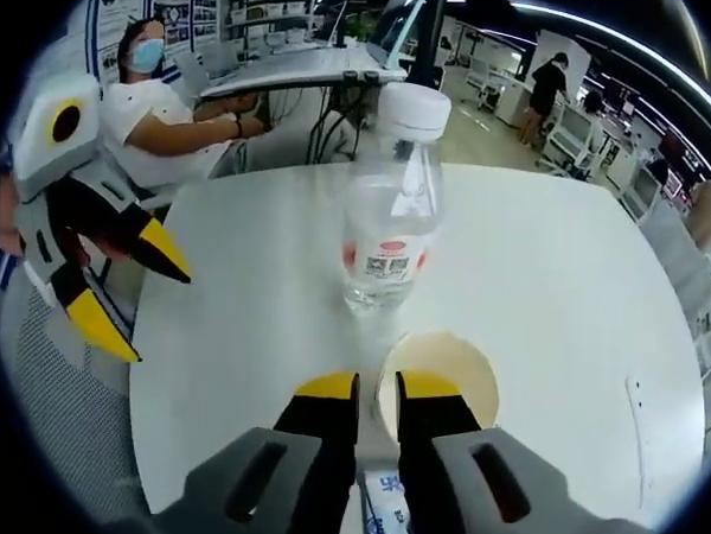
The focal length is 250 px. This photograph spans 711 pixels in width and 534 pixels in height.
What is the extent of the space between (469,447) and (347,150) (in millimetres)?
856

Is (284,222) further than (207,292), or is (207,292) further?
(284,222)

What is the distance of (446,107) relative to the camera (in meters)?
0.09

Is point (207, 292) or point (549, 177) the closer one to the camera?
point (207, 292)

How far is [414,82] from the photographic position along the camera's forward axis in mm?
328

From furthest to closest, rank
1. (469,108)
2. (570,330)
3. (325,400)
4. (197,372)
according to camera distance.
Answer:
(469,108) > (570,330) > (197,372) > (325,400)

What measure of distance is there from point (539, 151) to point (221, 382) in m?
3.78

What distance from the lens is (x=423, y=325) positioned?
8.37 inches

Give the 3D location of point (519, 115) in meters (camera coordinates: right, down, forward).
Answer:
(2.273, -2.121, 2.468)

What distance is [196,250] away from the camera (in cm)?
24.2

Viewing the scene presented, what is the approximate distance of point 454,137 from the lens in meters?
2.21

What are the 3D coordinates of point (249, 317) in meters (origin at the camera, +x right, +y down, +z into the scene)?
(-0.094, 0.045, 0.205)

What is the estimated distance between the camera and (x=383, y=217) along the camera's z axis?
118mm

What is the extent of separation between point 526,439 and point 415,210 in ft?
0.73

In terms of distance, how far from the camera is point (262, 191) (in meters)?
0.30

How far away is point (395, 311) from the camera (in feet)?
0.72

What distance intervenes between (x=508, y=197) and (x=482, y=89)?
4.11m

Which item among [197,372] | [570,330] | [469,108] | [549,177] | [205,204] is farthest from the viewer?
[469,108]

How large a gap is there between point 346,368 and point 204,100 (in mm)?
354

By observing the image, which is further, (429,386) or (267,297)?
(267,297)

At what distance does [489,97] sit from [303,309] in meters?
4.36

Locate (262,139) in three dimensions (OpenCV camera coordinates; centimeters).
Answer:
(-28.3, -37.8, 64.4)

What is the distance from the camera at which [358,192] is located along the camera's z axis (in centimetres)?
12.2
